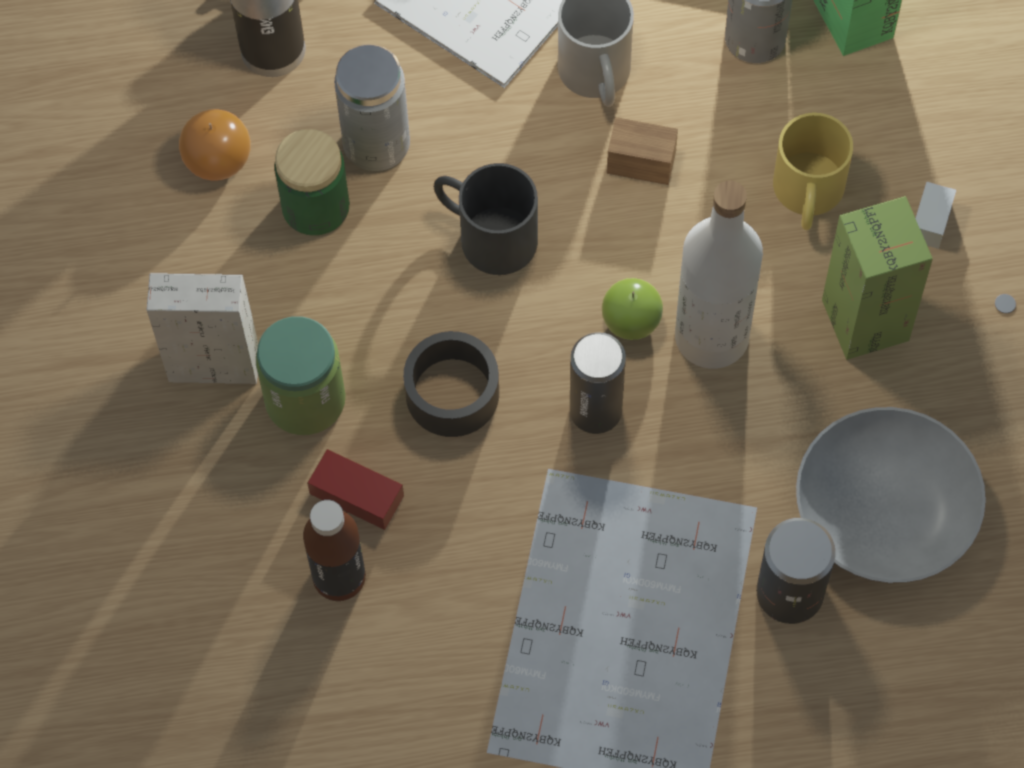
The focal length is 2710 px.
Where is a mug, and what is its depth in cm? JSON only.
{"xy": [595, 46], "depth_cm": 277.4}
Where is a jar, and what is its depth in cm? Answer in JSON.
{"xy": [311, 182], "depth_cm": 270.6}
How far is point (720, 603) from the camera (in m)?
2.636
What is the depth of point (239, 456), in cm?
270.6
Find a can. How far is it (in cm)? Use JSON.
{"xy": [795, 570], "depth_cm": 252.0}
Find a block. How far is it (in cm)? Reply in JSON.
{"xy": [642, 151], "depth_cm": 278.6}
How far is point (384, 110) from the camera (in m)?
2.720
